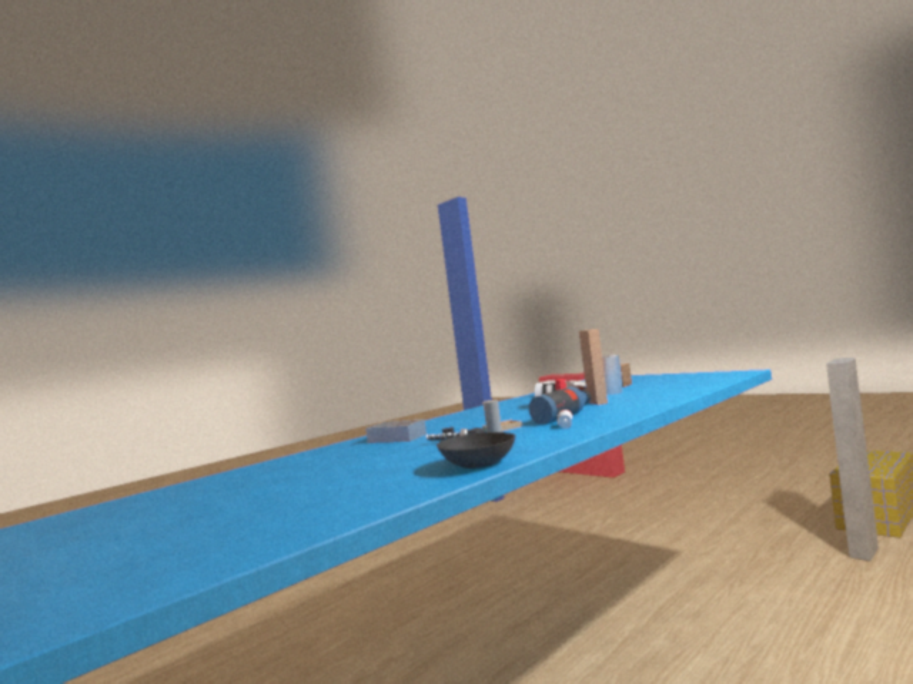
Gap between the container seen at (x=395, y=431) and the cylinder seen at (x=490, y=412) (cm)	16.3 cm
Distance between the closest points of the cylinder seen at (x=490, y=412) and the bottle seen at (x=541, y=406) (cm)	10.3 cm
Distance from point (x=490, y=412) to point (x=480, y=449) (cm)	23.8 cm
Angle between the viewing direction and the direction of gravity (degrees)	89 deg
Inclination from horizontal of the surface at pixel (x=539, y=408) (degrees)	90 deg
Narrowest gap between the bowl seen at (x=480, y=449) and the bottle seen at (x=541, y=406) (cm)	22.4 cm
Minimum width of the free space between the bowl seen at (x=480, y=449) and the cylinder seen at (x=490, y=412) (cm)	12.1 cm
